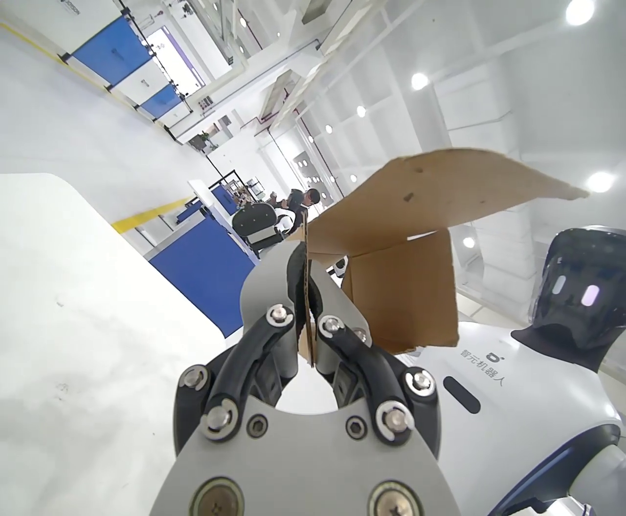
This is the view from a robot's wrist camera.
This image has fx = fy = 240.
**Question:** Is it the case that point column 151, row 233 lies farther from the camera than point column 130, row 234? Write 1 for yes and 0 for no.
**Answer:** 1

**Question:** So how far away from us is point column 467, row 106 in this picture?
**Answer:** Approx. 6.34 m.

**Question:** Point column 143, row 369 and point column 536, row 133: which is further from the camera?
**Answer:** Point column 536, row 133.

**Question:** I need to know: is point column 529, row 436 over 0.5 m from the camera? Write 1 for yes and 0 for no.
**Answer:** 0

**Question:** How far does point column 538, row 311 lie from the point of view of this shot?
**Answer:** Approx. 0.45 m.

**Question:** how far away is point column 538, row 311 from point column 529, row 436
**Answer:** Approx. 0.27 m.

